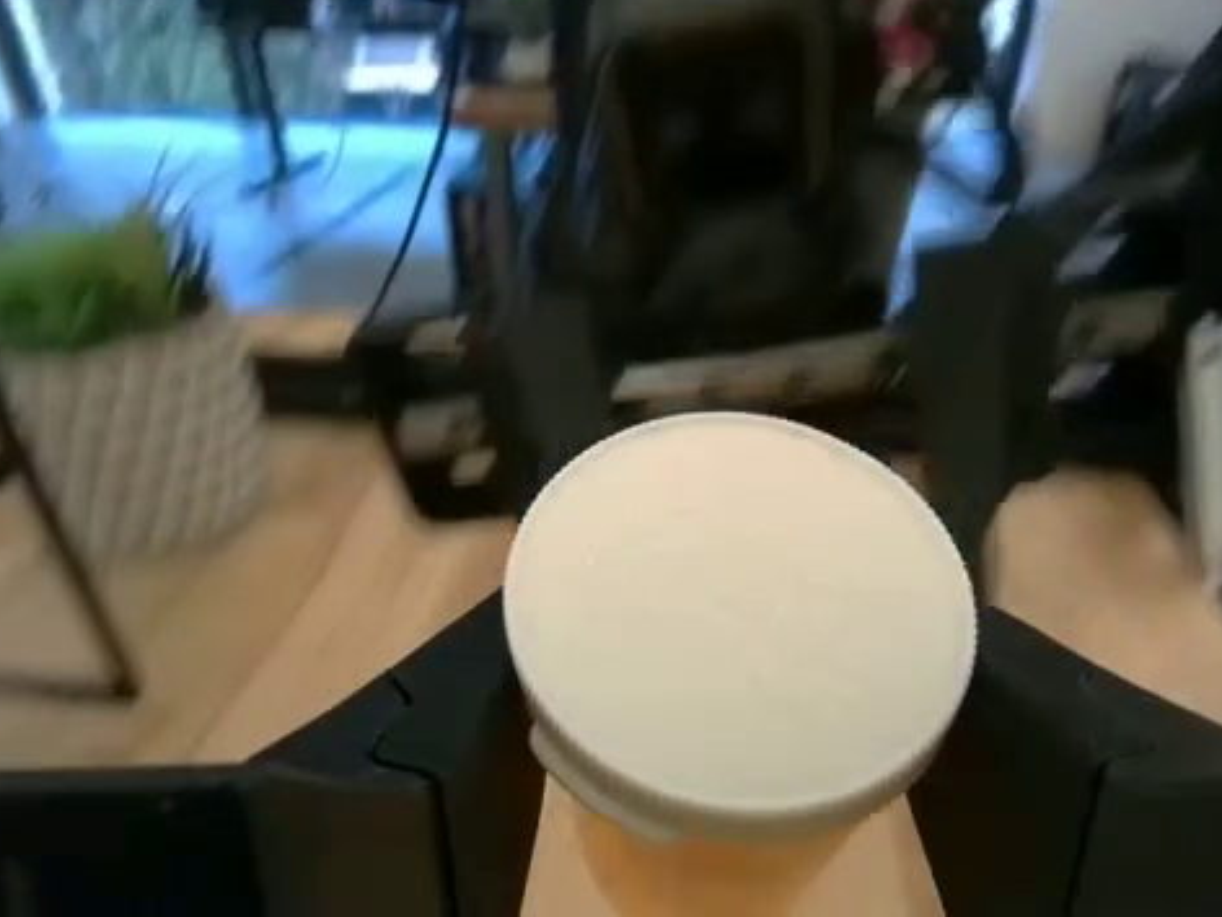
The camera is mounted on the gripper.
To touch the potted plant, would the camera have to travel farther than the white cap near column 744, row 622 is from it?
Yes
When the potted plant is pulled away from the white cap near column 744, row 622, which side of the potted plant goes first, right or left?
Left
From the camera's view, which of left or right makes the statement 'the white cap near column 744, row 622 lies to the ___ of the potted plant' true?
Right
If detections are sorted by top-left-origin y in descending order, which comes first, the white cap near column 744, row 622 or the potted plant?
The white cap
